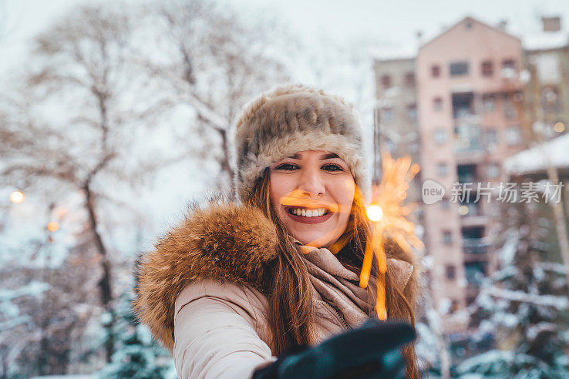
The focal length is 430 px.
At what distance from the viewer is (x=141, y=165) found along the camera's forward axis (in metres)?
8.68

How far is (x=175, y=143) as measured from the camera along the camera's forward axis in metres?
9.22

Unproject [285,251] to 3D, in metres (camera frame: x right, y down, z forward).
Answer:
(0.00, 0.17, 1.16)

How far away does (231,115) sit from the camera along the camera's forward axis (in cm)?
782

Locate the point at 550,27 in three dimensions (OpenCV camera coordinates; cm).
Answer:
(752, -458, 1224)

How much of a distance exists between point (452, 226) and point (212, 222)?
486 inches

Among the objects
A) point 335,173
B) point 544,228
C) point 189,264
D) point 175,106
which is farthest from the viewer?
point 544,228

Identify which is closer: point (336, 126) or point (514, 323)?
point (336, 126)

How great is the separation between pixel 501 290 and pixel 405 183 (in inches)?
371

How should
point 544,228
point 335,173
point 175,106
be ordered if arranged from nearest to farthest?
1. point 335,173
2. point 175,106
3. point 544,228

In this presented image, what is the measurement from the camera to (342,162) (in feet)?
4.57

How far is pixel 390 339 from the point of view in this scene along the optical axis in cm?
50

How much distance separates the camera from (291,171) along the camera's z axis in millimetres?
1338

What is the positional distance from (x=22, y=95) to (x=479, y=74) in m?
11.7

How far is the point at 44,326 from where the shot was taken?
10.4 meters

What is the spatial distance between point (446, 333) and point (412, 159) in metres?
4.49

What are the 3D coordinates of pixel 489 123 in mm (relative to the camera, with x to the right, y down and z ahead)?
(5742, -1848, 12152)

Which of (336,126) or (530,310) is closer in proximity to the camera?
(336,126)

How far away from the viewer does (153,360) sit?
518cm

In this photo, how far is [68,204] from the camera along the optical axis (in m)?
8.73

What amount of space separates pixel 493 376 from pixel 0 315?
1018 cm

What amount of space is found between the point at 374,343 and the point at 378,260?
912mm
